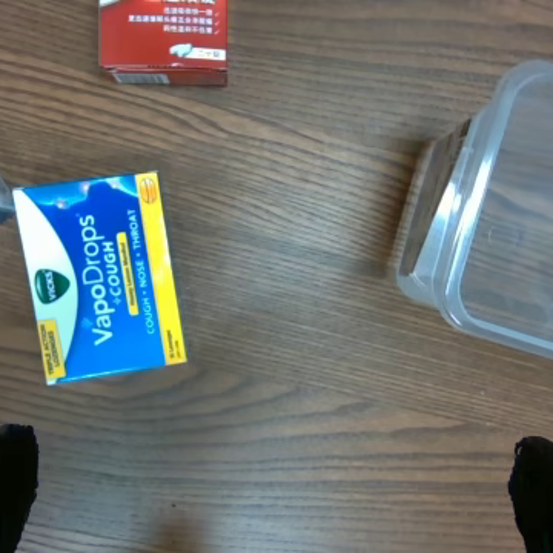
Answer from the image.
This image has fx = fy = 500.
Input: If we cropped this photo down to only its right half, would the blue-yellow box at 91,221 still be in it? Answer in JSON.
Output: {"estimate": "no"}
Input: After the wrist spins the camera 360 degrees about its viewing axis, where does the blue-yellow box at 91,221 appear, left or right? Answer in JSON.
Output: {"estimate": "left"}
